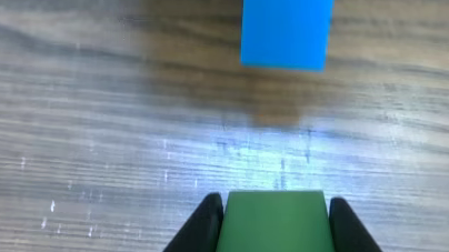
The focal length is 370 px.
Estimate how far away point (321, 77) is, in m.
0.142
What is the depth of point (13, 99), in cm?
14.2
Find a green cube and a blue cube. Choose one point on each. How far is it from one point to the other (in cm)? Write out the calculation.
Green cube: at (272, 237), depth ≈ 8.0 cm
Blue cube: at (286, 21), depth ≈ 10.6 cm
Gap in the image plane ≈ 5.4 cm
Depth gap = 10.6 − 8.0 = 2.6 cm
Distance = √(gap in the image plane² + depth gap²) = √(5.4² + 2.6²) = 6.0 cm
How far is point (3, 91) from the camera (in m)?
0.141
